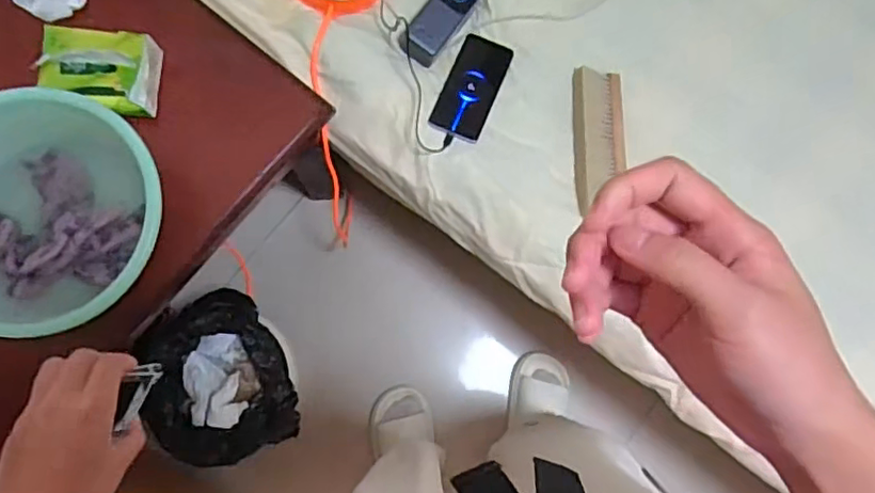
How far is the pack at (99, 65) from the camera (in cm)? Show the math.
Opposite edges: (35, 62), (161, 77)
True size across the line of sight ≈ 14.8 cm
Size in pixels = √((161 - 35)² + (77 - 62)²) = 127 px
Focal length ≈ 640 px
Depth = focal length × true size / size in pixels = 640 × 14.8 / 127 = 74.6 cm
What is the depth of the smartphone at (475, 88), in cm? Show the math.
Opposite edges: (490, 40), (451, 134)
True size across the line of sight ≈ 14.2 cm
Size in pixels = √((490 - 451)² + (134 - 40)²) = 102 px
Depth = focal length × true size / size in pixels = 640 × 14.2 / 102 = 89.1 cm
